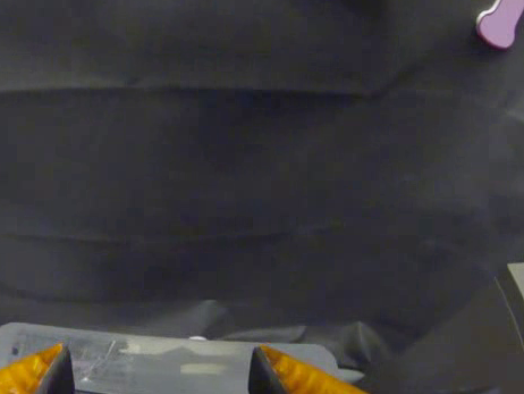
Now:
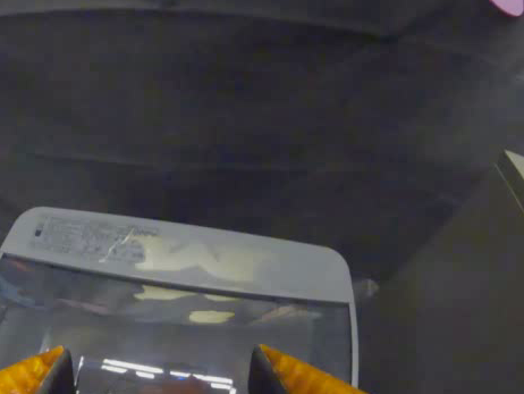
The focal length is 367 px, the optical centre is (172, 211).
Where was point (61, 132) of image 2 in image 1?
[39, 209]
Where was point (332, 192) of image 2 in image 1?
[316, 253]
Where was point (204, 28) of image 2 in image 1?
[177, 101]
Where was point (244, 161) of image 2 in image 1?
[225, 231]
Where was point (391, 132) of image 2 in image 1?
[372, 187]
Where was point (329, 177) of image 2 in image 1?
[312, 239]
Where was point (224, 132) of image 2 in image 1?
[203, 203]
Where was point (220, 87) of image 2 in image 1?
[197, 160]
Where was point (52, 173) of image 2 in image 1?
[33, 249]
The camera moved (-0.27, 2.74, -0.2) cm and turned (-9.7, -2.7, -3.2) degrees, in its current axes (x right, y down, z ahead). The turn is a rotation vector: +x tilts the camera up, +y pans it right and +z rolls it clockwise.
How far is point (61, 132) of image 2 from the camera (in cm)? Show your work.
Match in image 1: (39, 209)
Lens distortion: too large to triangulate
Depth ≈ 42.1 cm
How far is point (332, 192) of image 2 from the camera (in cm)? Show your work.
Match in image 1: (316, 253)
Lens distortion: too large to triangulate
Depth ≈ 47.5 cm
